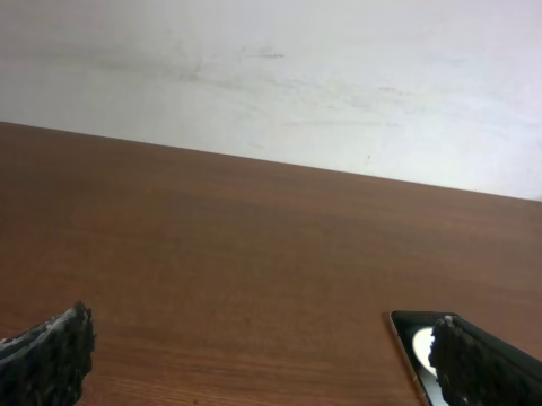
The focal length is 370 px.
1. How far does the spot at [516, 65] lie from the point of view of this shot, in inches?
Looks like 20.8 inches.
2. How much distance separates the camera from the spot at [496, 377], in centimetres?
I'd estimate 7.5 centimetres.
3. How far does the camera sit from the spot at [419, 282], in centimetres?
The spot at [419, 282] sits about 39.6 centimetres away.
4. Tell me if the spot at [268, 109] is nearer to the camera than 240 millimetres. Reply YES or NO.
NO
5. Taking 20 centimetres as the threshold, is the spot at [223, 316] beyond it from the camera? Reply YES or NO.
YES
